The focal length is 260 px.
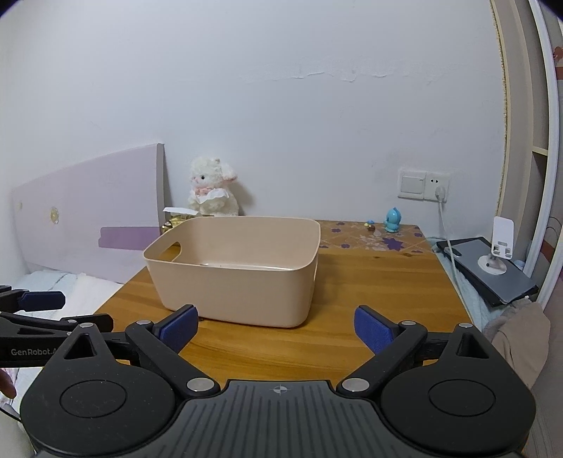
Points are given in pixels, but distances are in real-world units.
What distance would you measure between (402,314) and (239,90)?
0.747 metres

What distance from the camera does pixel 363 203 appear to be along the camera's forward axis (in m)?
0.785

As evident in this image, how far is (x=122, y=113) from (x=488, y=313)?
134.6 centimetres

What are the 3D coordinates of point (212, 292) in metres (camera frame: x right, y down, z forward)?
(-0.103, 0.067, 0.384)

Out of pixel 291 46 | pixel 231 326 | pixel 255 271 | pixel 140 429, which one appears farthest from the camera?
pixel 291 46

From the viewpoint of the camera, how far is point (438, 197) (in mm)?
713

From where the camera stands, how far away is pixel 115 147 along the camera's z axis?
855mm

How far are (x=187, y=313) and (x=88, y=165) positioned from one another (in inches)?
45.06

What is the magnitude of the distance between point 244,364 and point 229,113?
714 millimetres

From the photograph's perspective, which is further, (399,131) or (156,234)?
(156,234)

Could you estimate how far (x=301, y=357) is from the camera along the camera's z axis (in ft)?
1.167

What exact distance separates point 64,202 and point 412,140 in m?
1.476

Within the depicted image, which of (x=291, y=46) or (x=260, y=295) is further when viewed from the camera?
(x=291, y=46)

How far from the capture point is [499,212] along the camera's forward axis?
67.0 cm

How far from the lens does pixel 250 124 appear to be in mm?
744

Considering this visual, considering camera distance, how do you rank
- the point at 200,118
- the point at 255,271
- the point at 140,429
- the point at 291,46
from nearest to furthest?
1. the point at 140,429
2. the point at 255,271
3. the point at 291,46
4. the point at 200,118

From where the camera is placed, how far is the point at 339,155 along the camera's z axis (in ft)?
2.418

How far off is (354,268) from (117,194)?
880 mm

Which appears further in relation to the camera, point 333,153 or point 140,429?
point 333,153

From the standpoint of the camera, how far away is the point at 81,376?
49 millimetres

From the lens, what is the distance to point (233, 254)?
22.84 inches

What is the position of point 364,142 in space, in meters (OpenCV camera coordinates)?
(0.245, -0.309, 0.704)

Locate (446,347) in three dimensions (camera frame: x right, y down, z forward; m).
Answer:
(0.054, 0.033, 0.069)
